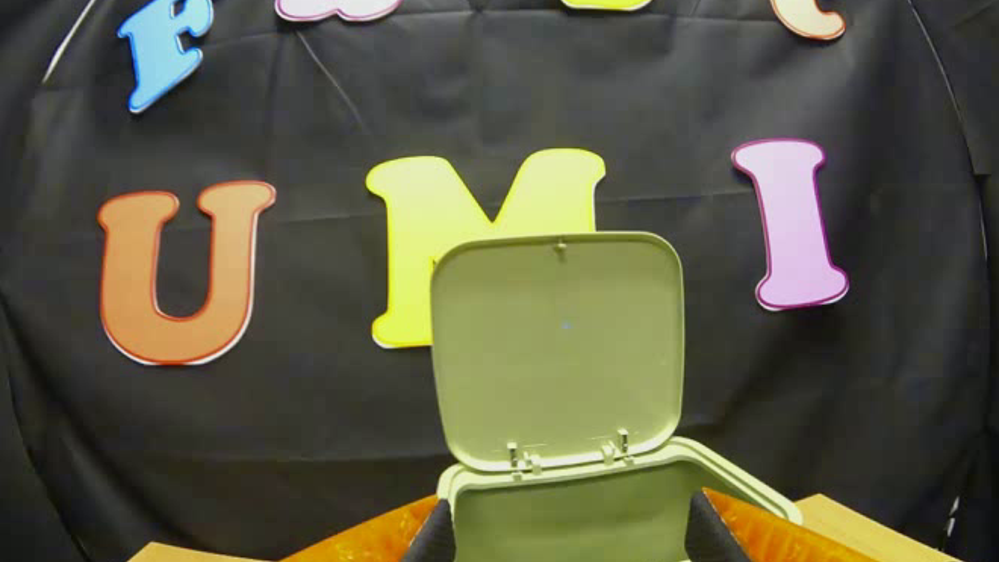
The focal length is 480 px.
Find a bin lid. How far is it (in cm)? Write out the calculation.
Position in the image: (556, 305)
Edges: (432, 358), (682, 343)
Size in the image = √((682 - 432)² + (358 - 343)²) = 250 px
Actual size ≈ 17.8 cm
Distance from the camera = focal length · actual size / size in the image = 480 · 17.8 / 250 = 34.2 cm
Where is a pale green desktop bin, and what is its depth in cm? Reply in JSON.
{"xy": [575, 476], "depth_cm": 32.5}
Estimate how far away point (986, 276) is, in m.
0.590
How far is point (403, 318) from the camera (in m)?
0.594
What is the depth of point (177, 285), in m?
0.497
